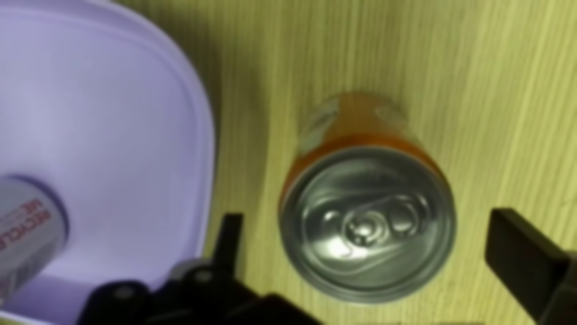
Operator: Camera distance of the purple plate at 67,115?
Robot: The distance from the camera to the purple plate at 67,115 is 247 millimetres.
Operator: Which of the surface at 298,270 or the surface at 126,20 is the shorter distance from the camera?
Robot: The surface at 298,270 and the surface at 126,20 differ in depth, and the closer of them is the surface at 298,270.
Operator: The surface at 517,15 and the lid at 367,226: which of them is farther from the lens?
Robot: As for the surface at 517,15 and the lid at 367,226, the farther away is the surface at 517,15.
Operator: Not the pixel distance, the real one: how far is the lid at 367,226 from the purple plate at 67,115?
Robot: The lid at 367,226 and the purple plate at 67,115 are 187 millimetres apart.
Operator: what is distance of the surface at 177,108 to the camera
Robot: Measured from the camera, the surface at 177,108 is 240 millimetres away.
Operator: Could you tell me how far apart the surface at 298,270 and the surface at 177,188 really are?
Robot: The Euclidean distance from the surface at 298,270 to the surface at 177,188 measures 125 millimetres.
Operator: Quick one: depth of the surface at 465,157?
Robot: The distance between the lens and the surface at 465,157 is 235 millimetres.
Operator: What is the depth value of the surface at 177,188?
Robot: The surface at 177,188 appears at a camera distance of 253 millimetres.
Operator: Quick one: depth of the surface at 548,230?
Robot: Measured from the camera, the surface at 548,230 is 242 millimetres away.
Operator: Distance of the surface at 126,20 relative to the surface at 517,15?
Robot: The distance from the surface at 517,15 to the surface at 126,20 is 183 millimetres.
